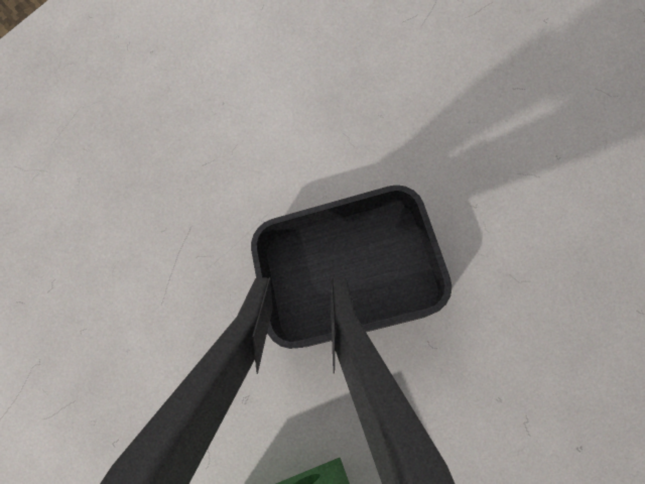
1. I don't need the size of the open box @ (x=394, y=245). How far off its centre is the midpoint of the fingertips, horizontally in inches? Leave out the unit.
1
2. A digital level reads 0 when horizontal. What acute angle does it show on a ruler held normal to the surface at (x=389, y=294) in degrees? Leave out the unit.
90
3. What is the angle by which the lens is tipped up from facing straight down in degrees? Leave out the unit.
18
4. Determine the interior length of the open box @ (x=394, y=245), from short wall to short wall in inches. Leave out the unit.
4
